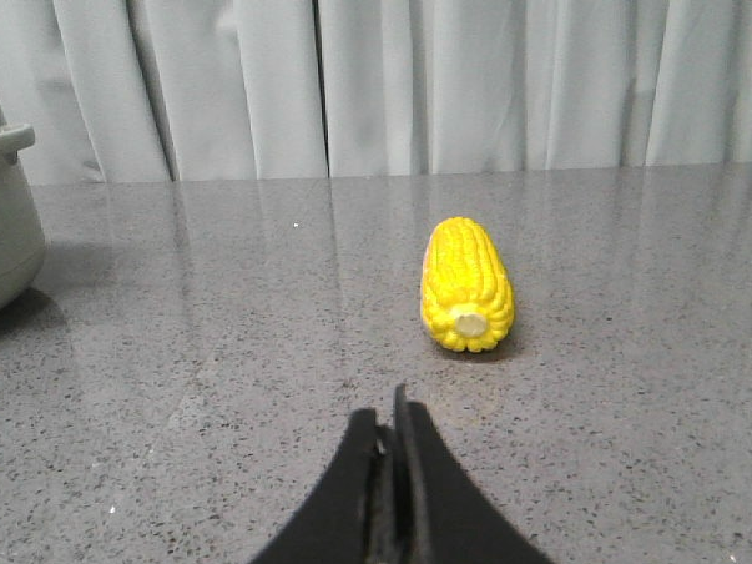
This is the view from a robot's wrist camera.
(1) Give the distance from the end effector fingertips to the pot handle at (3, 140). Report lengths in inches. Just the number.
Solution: 12.9
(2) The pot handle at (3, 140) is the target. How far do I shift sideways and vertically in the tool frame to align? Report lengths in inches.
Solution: left: 8.4, up: 1.0
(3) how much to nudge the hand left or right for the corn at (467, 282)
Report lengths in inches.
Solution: right: 1.7
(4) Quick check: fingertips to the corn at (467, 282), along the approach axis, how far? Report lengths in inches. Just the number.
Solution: 8.3
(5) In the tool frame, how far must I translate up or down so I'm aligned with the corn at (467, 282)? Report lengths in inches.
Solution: down: 1.7
